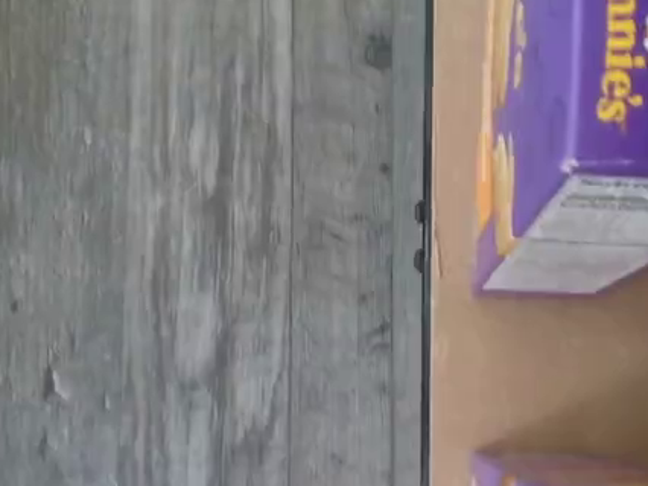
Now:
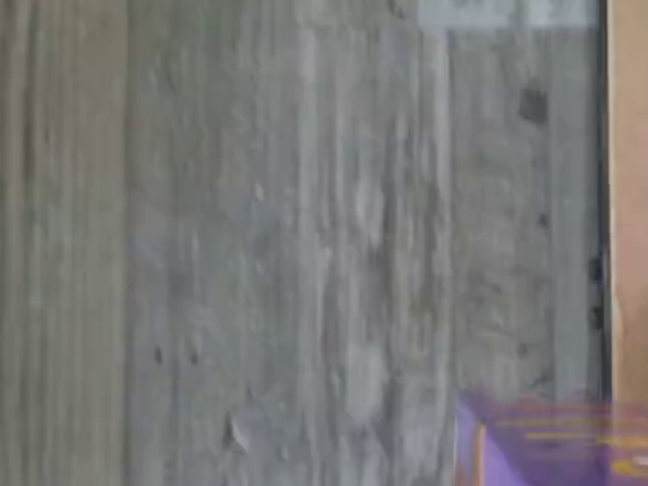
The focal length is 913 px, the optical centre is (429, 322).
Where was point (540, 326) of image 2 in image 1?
[379, 277]
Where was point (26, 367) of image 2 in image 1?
out of view
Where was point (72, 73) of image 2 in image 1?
out of view
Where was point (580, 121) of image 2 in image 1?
[423, 69]
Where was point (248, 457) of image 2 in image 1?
[70, 408]
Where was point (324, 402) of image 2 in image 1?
[153, 352]
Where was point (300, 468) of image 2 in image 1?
[125, 420]
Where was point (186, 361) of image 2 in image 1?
[7, 308]
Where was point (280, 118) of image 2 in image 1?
[112, 58]
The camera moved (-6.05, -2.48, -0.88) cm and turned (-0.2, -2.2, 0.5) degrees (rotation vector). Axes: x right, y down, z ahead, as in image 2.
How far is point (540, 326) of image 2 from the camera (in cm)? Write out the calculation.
Match in image 1: (379, 277)
Lens distortion: small
Corrected for the turn = (379, 277) rotated by (0.2, 2.2, -0.5) degrees = (414, 274)
Shift in x = 414 - 540 = -126 px
Pixels from centre = 414 - 429 = -15 px
Depth = (focal length · move right - pixels from centre · move ahead) / shift = (913 · (-6.05) - (-15) · (-0.88)) / (-126) = (-5523.65 - 13.2) / (-126) = -5536.85 / (-126) = 43.9 cm
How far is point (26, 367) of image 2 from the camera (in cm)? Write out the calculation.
Match in image 1: out of view, so can't triangulate
Depth ≈ 43.5 cm
